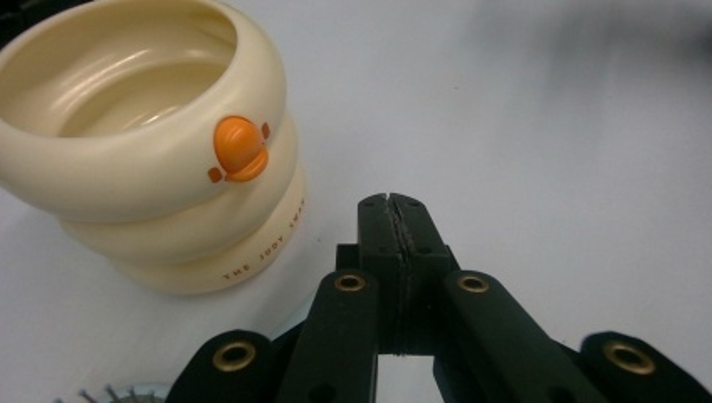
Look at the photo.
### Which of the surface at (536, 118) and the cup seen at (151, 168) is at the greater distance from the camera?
surface at (536, 118)

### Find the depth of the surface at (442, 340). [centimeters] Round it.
7

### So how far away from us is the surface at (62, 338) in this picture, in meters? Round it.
0.17

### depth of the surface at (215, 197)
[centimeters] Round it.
13

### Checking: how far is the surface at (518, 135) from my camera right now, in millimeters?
239

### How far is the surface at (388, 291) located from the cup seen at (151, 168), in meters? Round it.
0.08

